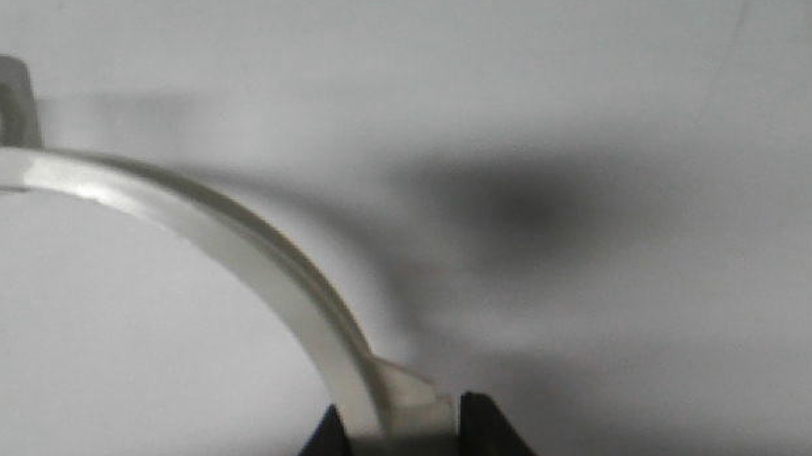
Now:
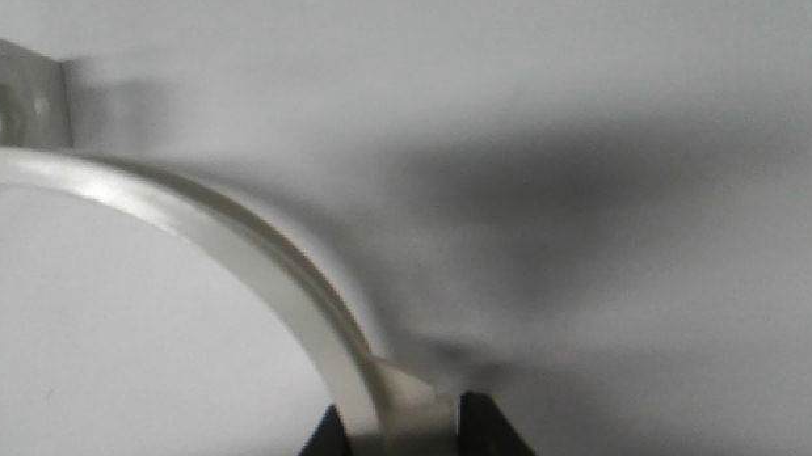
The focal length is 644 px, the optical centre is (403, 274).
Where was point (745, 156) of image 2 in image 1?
[630, 220]
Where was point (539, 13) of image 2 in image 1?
[456, 82]
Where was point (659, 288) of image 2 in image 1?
[552, 333]
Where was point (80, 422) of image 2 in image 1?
[10, 436]
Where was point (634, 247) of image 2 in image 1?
[531, 294]
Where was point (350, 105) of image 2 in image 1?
[282, 153]
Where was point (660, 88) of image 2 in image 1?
[559, 155]
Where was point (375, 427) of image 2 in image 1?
moved
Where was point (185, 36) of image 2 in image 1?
[129, 80]
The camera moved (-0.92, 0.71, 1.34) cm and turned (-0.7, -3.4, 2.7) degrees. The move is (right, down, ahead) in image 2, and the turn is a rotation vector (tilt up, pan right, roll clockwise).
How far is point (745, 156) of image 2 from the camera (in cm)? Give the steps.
Same point in image 1: (630, 220)
Lens distortion: small
Without the rotation = (630, 220) rotated by (0.7, 3.4, -2.7) degrees = (671, 199)
Parallax in x = 671 - 745 = -74 px
Pixels from centre = 671 - 403 = 268 px
Depth = (focal length * move right - pixels from centre * move ahead) / parallax = (644 * (-0.92) - 268 * 1.34) / (-74) = (-592.48 - 359.12) / (-74) = -951.6 / (-74) = 12.9 cm
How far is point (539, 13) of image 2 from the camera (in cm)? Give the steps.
Same point in image 1: (456, 82)
Lens distortion: small
Without the rotation = (456, 82) rotated by (0.7, 3.4, -2.7) degrees = (486, 69)
Parallax in y = 69 - 13 = 56 px
Pixels from centre = 69 - 274 = -205 px
Depth = (focal length * move down - pixels from centre * move ahead) / parallax = (644 * 0.71 - (-205) * 1.34) / 56 = (457.24 - (-274.7)) / 56 = 731.94 / 56 = 13.1 cm
